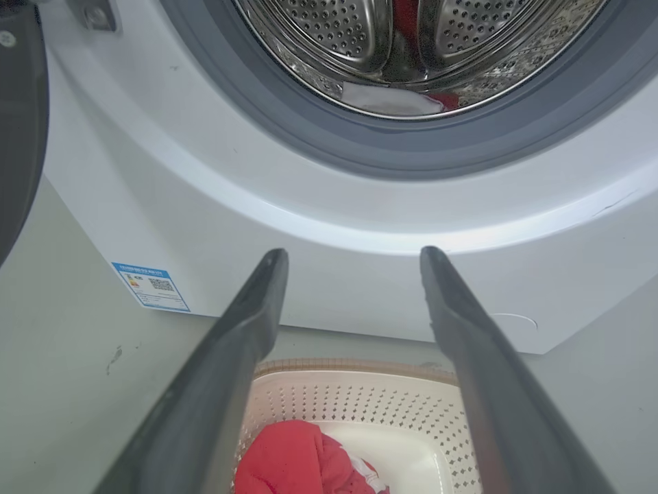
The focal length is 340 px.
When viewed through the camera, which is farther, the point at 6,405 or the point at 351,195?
the point at 6,405

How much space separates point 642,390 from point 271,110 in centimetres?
67.5

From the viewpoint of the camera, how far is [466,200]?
301 mm

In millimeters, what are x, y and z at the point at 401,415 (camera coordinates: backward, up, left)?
(-410, -208, -88)

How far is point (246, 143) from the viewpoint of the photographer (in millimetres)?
290

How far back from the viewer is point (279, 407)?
15.59 inches

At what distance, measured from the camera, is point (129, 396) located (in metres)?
0.477

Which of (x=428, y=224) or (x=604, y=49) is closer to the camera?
(x=604, y=49)

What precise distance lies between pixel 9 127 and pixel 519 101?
0.362m

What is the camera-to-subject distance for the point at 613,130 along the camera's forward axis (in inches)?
8.99

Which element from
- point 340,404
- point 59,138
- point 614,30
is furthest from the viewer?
point 340,404

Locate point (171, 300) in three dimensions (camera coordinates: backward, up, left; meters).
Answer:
(-0.495, -0.076, 0.221)

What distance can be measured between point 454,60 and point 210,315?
582mm

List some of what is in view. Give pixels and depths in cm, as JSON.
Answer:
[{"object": "basket", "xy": [364, 405], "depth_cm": 40.4}, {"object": "red garment", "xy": [295, 459], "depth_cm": 37.0}]

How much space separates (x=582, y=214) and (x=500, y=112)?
11.6cm

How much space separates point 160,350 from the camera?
51.6 centimetres

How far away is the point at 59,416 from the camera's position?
0.458 meters

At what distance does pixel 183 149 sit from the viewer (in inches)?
11.85
